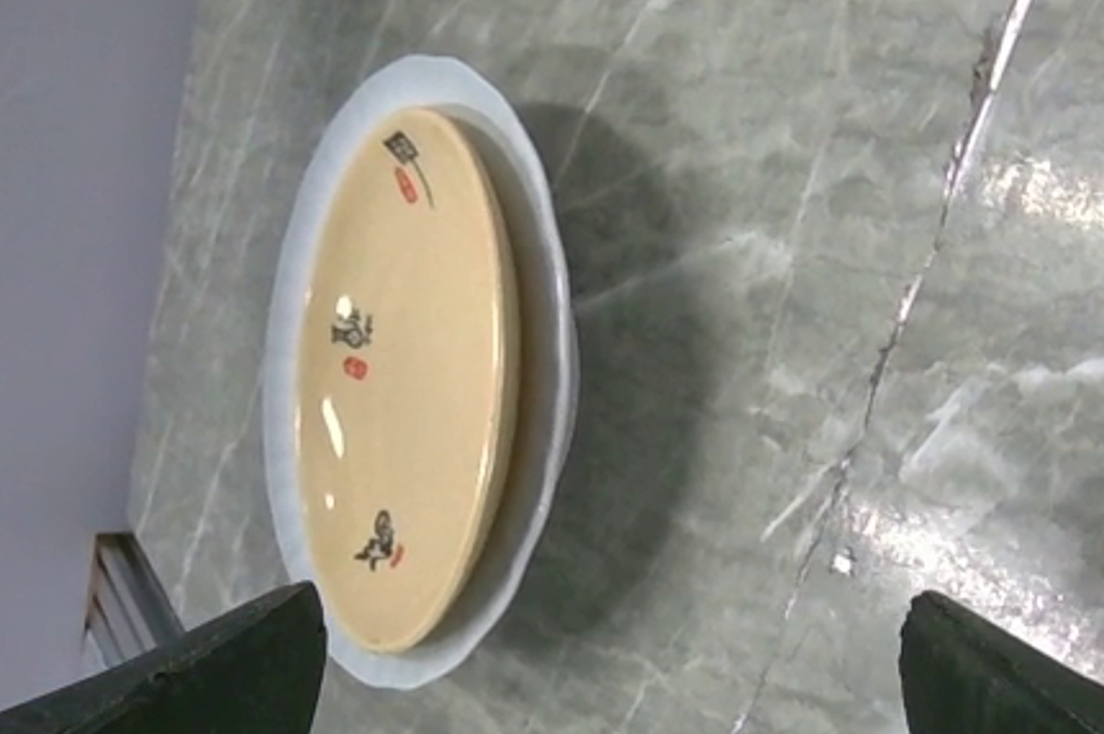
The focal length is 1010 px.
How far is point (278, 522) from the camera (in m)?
0.359
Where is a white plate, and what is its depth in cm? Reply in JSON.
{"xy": [442, 83], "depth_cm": 27.1}
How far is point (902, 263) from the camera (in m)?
0.206
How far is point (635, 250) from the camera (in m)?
0.268
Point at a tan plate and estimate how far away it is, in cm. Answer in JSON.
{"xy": [406, 383], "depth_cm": 31.1}
